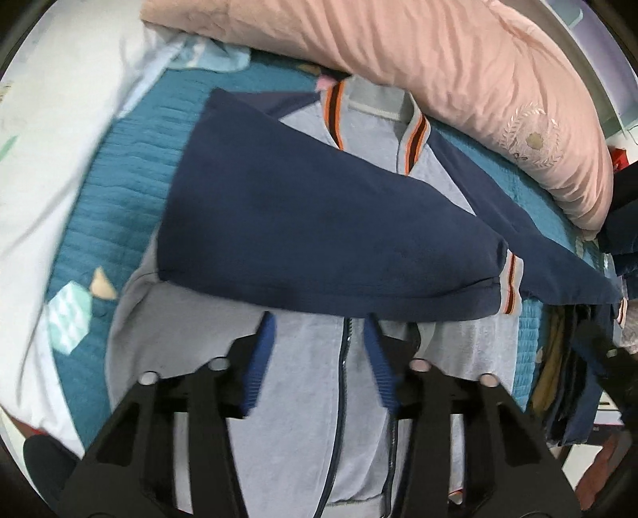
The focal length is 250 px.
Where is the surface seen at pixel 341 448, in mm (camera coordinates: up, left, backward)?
(-184, -21, -182)

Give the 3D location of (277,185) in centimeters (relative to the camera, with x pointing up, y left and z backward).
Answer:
(6.2, 3.7, -20.7)

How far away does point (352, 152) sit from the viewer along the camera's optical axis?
0.25 metres

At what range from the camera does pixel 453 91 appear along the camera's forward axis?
0.22 m

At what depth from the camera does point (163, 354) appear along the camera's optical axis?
0.519 ft

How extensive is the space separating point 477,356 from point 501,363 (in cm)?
6.4

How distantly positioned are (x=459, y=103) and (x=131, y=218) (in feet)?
1.29

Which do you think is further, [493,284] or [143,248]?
[493,284]

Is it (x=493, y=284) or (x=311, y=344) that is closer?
(x=311, y=344)

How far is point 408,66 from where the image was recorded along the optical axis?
0.662 feet

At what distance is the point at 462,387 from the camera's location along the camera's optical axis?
0.07m

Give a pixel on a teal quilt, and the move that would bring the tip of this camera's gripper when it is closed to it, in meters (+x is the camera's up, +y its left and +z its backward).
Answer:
[120, 179], offset (0.114, 0.205, -0.049)

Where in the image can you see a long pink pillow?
(439, 60)

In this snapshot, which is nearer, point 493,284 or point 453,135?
point 493,284

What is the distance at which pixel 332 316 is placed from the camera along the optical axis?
0.670ft

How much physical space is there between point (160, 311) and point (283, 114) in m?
0.23

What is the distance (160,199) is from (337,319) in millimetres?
199

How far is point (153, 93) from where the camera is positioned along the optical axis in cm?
20.0

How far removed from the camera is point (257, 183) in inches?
7.96
